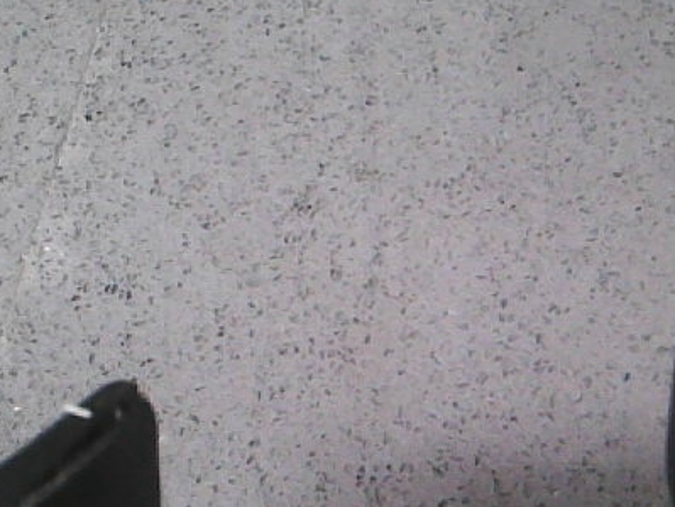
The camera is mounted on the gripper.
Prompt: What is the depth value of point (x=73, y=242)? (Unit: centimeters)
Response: 27.4

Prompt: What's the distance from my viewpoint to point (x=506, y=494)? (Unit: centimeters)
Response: 23.0

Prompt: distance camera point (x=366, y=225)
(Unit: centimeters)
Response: 26.8

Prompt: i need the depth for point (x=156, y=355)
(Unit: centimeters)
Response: 25.5

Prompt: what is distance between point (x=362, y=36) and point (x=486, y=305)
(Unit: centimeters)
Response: 11.3

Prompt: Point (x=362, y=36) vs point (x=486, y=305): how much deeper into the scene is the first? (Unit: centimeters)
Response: 4.8

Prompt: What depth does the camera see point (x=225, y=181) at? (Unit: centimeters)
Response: 27.9

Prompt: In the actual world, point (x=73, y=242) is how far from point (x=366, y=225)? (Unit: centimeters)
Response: 9.3

